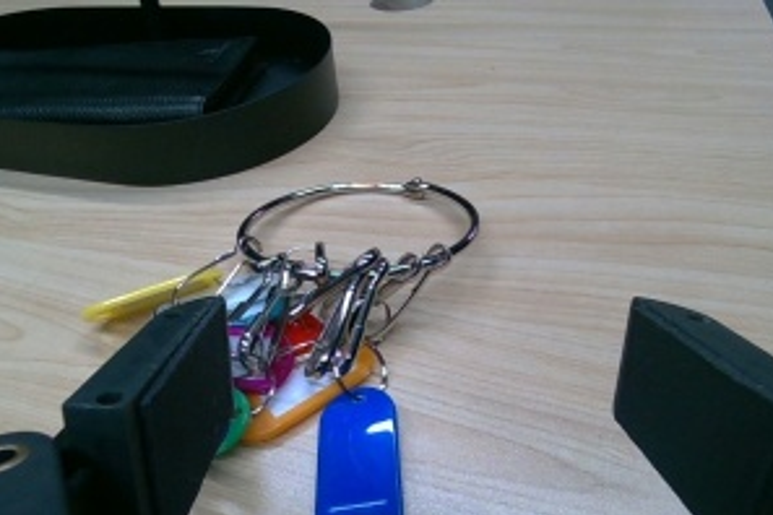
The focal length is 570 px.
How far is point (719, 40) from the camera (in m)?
0.333
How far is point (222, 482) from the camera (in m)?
0.148
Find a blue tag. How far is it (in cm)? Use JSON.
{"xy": [357, 485], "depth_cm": 13.8}
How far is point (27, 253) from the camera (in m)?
0.232
